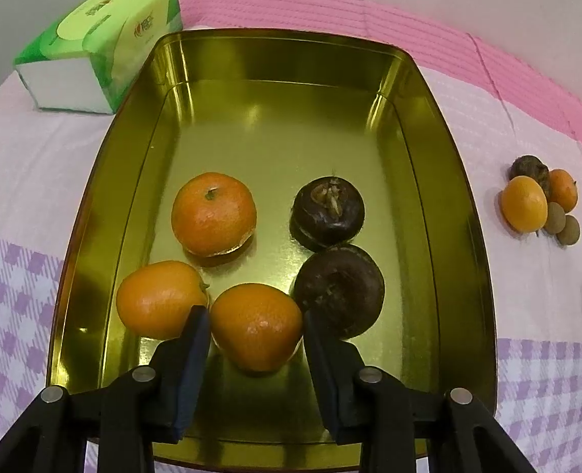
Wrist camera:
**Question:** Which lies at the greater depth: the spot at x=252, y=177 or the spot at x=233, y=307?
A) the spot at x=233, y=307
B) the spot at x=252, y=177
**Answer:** B) the spot at x=252, y=177

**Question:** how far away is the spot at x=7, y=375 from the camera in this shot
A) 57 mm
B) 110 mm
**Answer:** B) 110 mm

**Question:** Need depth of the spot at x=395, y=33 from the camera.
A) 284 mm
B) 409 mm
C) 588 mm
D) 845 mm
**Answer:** A) 284 mm

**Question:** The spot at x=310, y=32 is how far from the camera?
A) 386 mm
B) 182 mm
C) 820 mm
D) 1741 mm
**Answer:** B) 182 mm

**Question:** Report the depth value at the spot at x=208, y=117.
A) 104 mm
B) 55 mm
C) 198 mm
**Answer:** C) 198 mm

